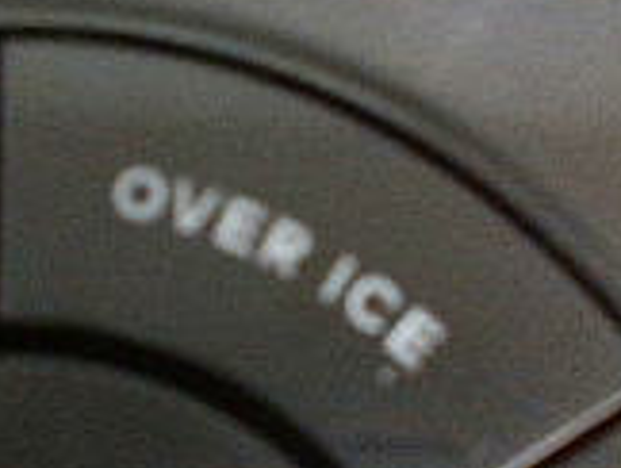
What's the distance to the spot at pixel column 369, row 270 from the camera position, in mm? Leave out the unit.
51

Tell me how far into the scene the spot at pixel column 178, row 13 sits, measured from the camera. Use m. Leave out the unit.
0.054

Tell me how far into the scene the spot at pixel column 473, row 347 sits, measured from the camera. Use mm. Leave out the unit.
50

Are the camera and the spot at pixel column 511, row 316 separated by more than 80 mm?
No.

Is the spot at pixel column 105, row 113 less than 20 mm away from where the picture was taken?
No.

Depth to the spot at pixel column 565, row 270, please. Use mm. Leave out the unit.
52

